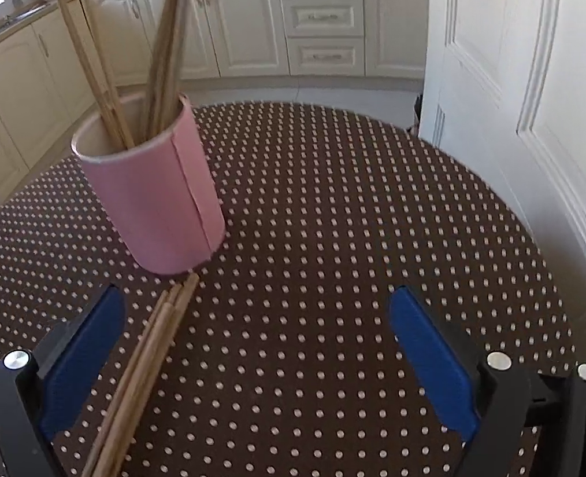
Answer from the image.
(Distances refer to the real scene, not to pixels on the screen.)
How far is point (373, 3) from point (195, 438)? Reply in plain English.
About 1718 millimeters apart.
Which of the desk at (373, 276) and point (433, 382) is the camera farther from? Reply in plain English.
I'd go with the desk at (373, 276).
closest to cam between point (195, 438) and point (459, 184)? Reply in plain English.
Looks like point (195, 438).
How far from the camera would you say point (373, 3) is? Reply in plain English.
Maybe 1352 millimeters.
